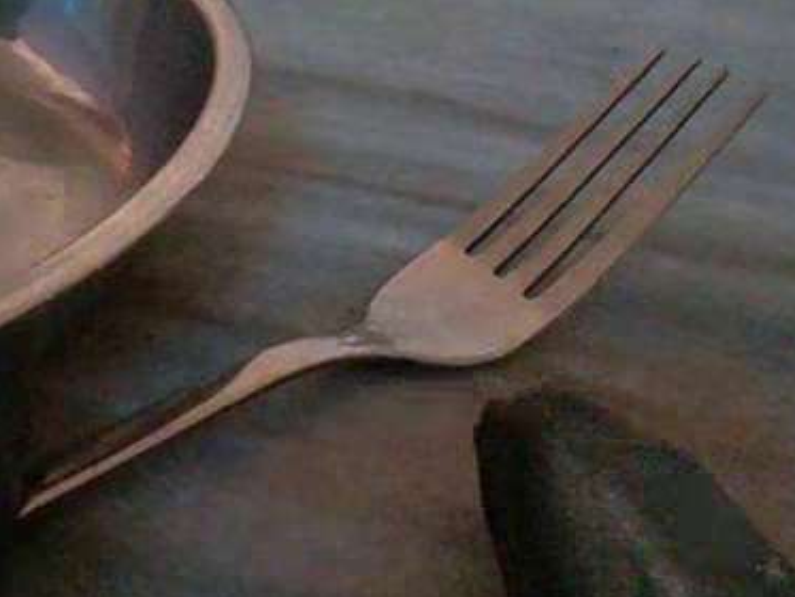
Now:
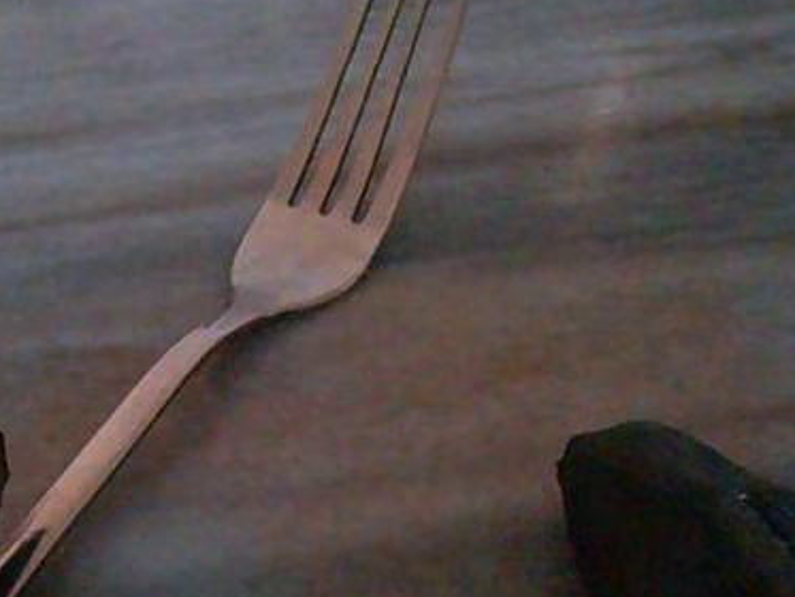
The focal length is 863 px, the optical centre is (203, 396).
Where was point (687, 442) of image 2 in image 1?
on the gripper
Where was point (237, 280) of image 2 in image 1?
moved
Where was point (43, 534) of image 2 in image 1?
moved
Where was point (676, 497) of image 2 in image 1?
on the gripper
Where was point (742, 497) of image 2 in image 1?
on the gripper
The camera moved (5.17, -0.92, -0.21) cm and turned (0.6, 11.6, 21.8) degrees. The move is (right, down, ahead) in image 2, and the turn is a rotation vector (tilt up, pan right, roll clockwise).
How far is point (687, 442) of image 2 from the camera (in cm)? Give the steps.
Same point in image 1: it moves with the camera, so can't triangulate
Depth by eye ≈ 8.7 cm
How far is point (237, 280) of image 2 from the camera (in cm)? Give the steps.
Same point in image 1: it moved, so can't triangulate
Depth by eye ≈ 13.1 cm
